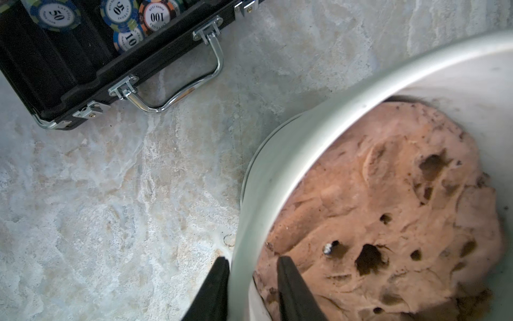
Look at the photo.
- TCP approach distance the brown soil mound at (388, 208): 26 millimeters.
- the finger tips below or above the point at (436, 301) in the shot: Above.
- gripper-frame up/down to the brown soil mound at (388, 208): 13 millimeters up.
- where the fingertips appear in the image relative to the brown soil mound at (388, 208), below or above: Below.
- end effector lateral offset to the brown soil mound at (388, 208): 85 millimeters right.
